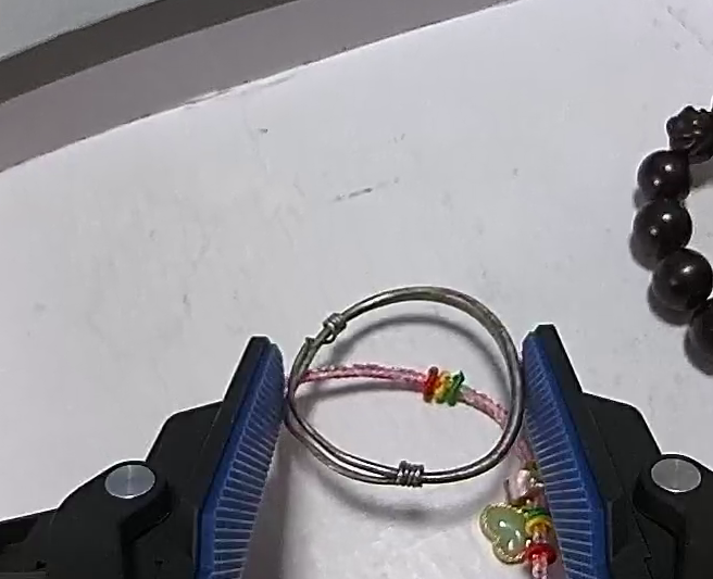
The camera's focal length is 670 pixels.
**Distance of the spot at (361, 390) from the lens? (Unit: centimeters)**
roughly 14.3cm

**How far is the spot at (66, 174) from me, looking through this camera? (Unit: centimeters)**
roughly 18.2cm

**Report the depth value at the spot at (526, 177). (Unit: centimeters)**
roughly 16.9cm

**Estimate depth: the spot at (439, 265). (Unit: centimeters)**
roughly 15.8cm

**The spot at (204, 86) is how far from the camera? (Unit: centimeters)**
roughly 19.0cm

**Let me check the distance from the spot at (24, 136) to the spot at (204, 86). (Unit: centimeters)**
roughly 5.8cm

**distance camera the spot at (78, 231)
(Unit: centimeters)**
roughly 17.1cm

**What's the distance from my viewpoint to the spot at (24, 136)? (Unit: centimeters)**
roughly 17.8cm

